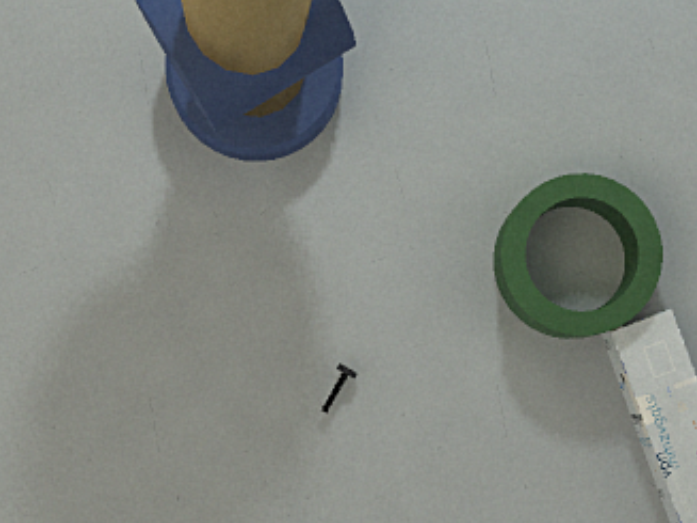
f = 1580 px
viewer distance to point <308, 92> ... 107 centimeters.
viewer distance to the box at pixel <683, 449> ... 105 centimeters.
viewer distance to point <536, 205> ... 106 centimeters.
